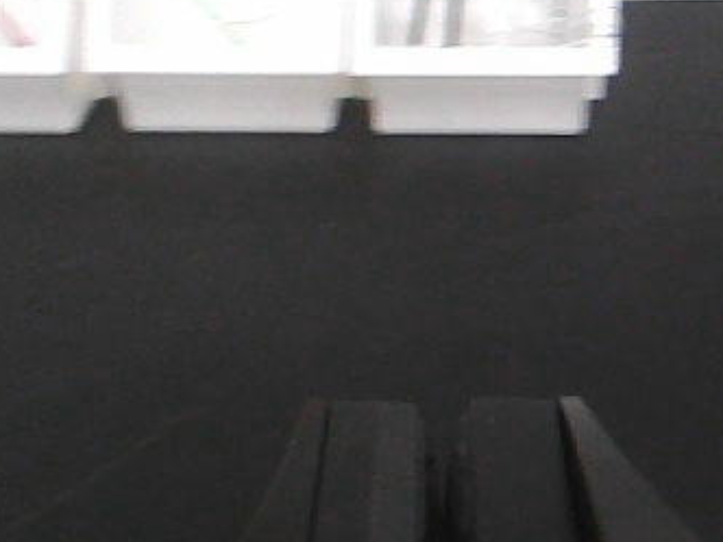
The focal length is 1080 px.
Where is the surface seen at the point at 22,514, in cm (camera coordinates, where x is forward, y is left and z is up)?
(43.5, 12.9, -9.3)

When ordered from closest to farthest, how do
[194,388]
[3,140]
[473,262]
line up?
[194,388] → [473,262] → [3,140]

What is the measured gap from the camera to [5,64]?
2.082ft

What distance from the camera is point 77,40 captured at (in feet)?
2.12

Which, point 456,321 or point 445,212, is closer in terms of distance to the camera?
point 456,321

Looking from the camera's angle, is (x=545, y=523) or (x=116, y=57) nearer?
(x=545, y=523)

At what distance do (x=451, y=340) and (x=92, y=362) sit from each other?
0.16m

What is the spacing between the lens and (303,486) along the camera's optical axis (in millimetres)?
100

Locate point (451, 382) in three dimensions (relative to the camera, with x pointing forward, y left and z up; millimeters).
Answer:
(476, -40, -49)

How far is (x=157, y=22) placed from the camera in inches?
27.27

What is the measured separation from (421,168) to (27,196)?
0.22m

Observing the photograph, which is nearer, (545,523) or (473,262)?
(545,523)

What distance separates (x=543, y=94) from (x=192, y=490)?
32.1 cm

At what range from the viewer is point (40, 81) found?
65.3cm

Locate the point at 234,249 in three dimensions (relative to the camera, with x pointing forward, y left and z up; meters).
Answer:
(0.570, 0.066, 0.012)

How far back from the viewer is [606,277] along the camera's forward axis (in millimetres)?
530

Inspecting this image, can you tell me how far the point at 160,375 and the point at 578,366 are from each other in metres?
0.19

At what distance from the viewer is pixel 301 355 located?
1.632ft

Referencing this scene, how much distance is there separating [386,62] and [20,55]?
21.2 centimetres

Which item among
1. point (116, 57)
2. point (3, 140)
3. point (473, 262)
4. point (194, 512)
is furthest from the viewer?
point (3, 140)

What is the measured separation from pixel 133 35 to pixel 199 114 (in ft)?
0.21

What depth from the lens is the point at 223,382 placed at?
19.17 inches

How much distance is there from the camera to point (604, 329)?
49.8cm
